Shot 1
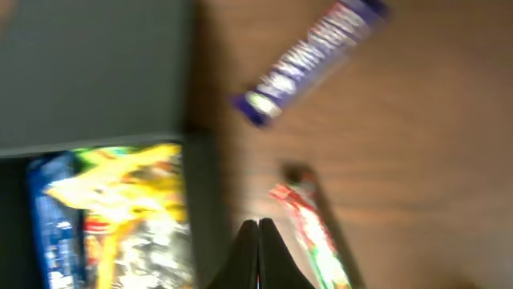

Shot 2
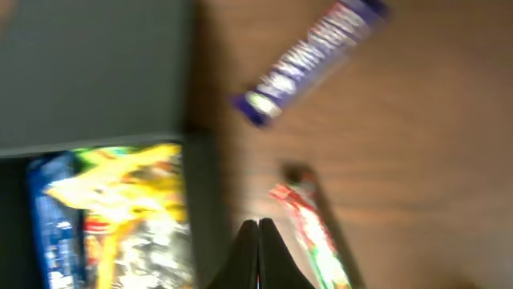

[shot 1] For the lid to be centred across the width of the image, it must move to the right.
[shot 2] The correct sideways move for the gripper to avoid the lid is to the right.
